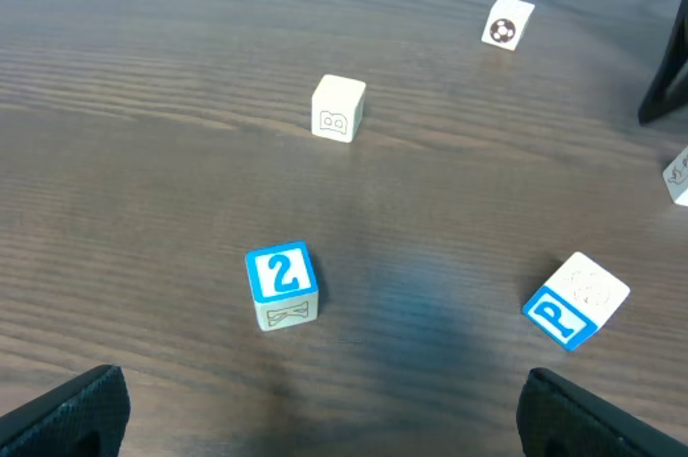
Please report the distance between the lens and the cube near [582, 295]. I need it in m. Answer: 0.200 m.
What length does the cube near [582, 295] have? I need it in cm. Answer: 4.1 cm.
